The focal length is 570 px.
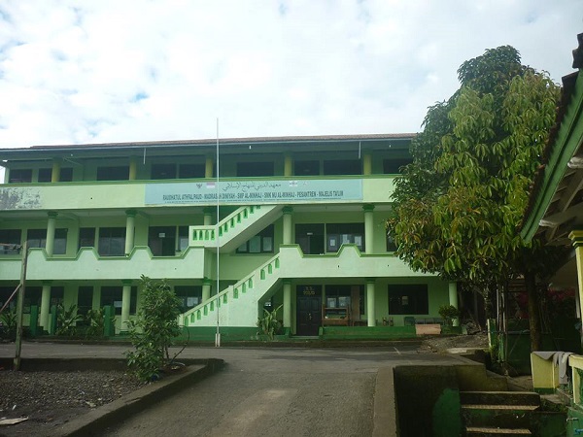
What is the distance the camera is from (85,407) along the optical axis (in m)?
7.47

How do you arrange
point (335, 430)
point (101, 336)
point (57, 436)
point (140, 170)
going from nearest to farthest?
1. point (57, 436)
2. point (335, 430)
3. point (101, 336)
4. point (140, 170)

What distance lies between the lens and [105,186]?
25875mm

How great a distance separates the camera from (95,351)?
55.8 ft

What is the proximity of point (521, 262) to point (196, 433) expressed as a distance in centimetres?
830

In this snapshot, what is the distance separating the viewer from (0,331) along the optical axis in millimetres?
23156

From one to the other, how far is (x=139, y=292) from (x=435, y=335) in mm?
13828

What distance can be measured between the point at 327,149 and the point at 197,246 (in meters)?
7.30

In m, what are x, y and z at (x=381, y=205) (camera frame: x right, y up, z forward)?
(3.96, 0.58, 25.05)

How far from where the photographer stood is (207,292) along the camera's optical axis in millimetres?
25094

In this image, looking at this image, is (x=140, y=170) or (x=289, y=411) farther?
(x=140, y=170)

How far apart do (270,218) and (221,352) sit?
9837 millimetres

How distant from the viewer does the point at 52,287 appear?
28328 mm

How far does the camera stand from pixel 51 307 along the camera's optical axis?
983 inches

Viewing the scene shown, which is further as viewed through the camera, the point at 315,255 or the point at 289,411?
the point at 315,255

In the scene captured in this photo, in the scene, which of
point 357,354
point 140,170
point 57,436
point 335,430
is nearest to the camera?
point 57,436

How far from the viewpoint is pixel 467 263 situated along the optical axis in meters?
12.0

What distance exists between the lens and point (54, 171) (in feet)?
88.3

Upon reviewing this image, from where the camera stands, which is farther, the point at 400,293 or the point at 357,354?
the point at 400,293

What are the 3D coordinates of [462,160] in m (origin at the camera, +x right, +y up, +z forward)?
(3.72, 1.26, 12.40)

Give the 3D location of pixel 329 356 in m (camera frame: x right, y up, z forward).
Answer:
(1.01, -3.63, 14.90)

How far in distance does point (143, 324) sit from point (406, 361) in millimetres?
5847

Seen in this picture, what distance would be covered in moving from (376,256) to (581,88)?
20.0 meters
